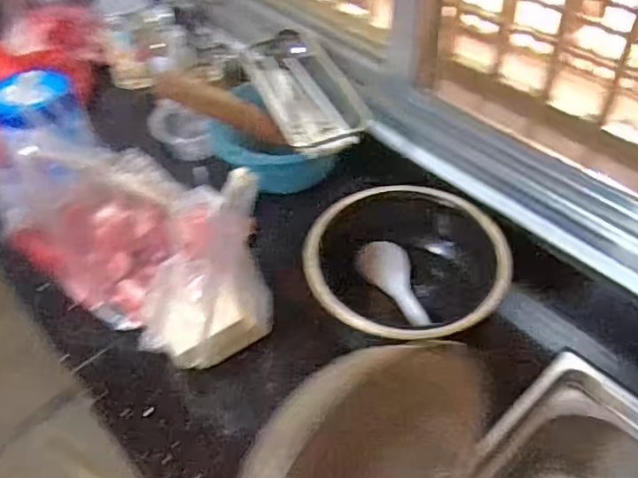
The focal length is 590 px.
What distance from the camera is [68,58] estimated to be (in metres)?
1.142

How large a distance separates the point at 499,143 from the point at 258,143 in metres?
0.347

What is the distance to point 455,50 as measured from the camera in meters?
1.043

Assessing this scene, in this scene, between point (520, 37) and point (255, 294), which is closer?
point (255, 294)

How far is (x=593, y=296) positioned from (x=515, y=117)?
0.977 ft

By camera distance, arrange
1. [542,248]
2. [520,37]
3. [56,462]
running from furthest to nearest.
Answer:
[56,462]
[520,37]
[542,248]

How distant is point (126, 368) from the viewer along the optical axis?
77.3cm

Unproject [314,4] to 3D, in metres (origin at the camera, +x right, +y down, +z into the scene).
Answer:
(-0.010, -0.461, 1.163)

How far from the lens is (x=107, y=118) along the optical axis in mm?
1172

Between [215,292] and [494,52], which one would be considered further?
[494,52]

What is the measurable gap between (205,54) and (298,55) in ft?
0.842

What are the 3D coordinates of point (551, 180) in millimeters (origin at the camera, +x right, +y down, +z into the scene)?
(307, -78, 780)

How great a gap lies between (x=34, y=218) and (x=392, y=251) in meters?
0.480

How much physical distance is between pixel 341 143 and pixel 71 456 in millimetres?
1262

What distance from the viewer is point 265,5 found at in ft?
3.788

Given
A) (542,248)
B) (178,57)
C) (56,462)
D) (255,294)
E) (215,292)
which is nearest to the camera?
(215,292)

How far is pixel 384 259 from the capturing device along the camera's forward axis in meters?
0.806

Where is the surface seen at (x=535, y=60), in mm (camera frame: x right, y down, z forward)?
(348, -287, 949)

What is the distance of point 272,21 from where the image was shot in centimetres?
116.6

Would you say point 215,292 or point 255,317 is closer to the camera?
point 215,292

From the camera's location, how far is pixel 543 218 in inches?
31.72

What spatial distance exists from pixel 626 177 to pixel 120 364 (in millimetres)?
726

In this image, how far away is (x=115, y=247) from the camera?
0.841m
